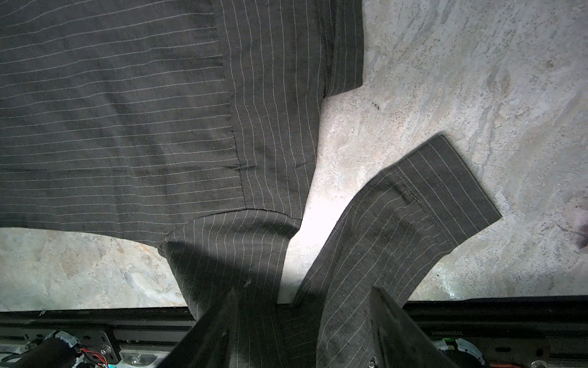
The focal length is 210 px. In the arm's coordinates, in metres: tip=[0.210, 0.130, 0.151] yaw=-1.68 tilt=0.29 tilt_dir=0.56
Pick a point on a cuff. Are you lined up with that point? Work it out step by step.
Cuff: pixel (452, 187)
Going straight down, the gripper lands at: (322, 195)
Gap right in the image ≈ 0.129 m
Gap up in the image ≈ 0.015 m
Image right, in the arm's axes = (cos(yaw), sin(yaw)) = (cos(-1.68), sin(-1.68)) = (-0.109, -0.994)
Image up, in the arm's axes = (-sin(yaw), cos(yaw)) = (0.994, -0.109)
Move = gap right · image right + gap up · image up = 0.129 · (-0.109, -0.994) + 0.015 · (0.994, -0.109) = (0.001, -0.130) m
New position = tip + move = (0.210, 0.130) + (0.001, -0.130) = (0.211, 0.000) m
Distance to move = √(0.001² + (-0.130)²) = 0.130 m
Lined up (within 0.02 m)? 0.130 ≥ 0.02, so no
